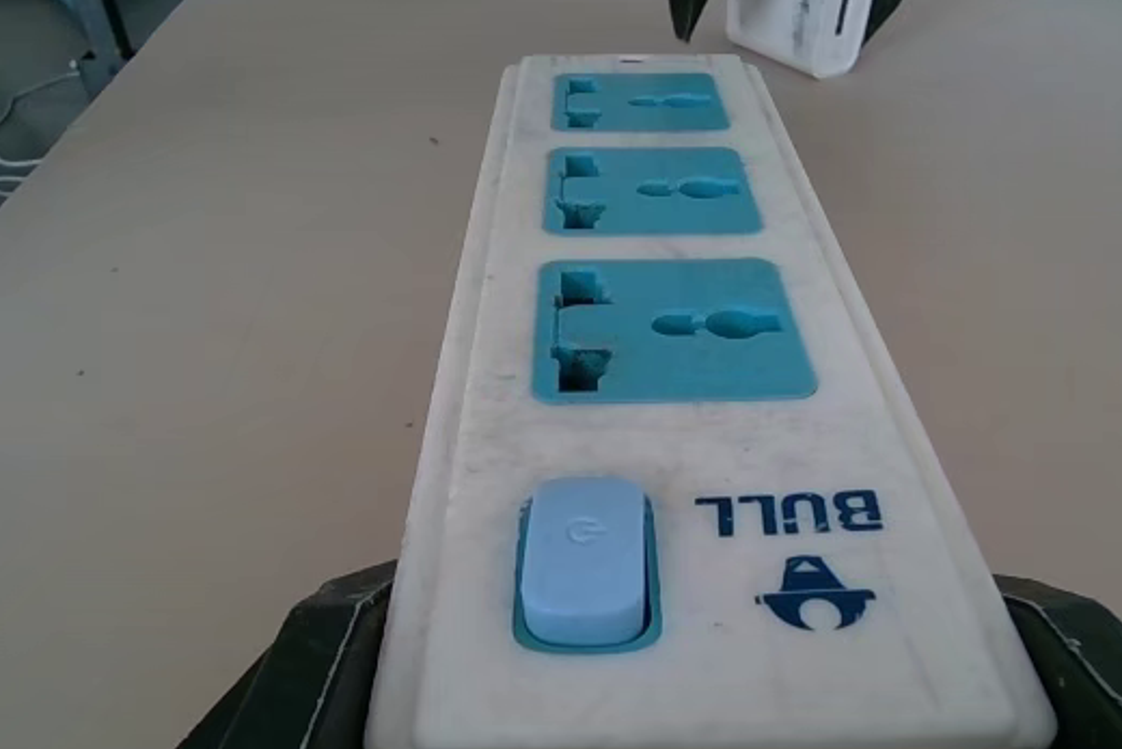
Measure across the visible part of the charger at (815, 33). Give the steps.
Physical size ≈ 4.6 cm
Edges: (728, 33), (866, 33)
Size in the image = 866 − 728 = 138 px
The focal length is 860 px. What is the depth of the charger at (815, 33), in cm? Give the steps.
Depth = focal length × physical size / size in the image = 860 × 4.6 / 138 = 28.7 cm
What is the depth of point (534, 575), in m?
0.071
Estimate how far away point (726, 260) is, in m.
0.118
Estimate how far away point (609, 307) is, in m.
0.109
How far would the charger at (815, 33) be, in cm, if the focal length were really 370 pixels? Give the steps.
Depth = focal length × physical size / size in the image = 370 × 4.6 / 138 = 12.3 cm
